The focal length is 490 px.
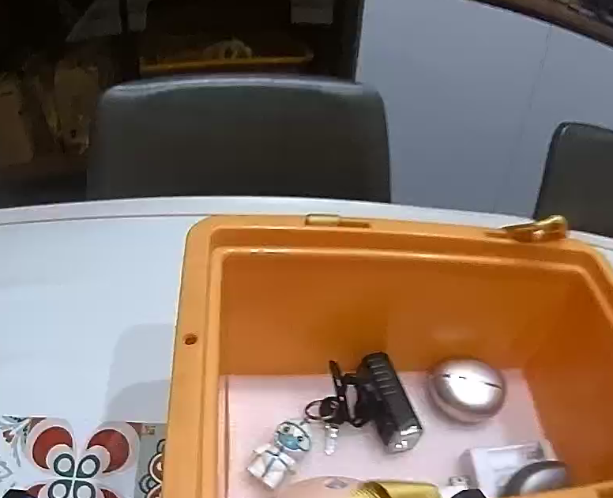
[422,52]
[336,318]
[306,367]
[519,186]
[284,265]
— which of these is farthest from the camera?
[519,186]

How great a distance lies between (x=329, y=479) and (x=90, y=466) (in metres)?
0.17

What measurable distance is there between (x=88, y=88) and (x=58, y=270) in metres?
0.69

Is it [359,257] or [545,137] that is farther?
[545,137]

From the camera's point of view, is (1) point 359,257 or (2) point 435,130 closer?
(1) point 359,257

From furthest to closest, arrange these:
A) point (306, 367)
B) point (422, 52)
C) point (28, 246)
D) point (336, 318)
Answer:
point (422, 52), point (28, 246), point (306, 367), point (336, 318)

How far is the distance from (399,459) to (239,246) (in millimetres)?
186

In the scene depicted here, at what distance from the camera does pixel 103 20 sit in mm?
1337

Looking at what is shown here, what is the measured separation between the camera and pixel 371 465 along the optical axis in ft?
1.02

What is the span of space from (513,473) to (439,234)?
0.18 meters

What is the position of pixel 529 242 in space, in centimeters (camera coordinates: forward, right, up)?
(31.3, 15.4, 1.1)

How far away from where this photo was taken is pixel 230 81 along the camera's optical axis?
0.58 metres

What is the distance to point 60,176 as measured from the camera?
3.413 ft

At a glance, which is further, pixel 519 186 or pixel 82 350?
pixel 519 186

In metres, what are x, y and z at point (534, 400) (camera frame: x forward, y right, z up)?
(0.366, 0.197, -0.116)

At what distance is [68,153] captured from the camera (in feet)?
3.48

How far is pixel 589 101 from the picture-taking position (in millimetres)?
944

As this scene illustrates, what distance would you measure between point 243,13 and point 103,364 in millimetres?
1058

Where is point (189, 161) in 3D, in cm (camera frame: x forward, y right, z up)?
(58.7, -14.1, 11.2)

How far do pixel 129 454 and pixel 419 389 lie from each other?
227 mm

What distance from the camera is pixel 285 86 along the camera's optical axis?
586 millimetres

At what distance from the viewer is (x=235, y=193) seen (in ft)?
2.00

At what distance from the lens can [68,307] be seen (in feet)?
1.35
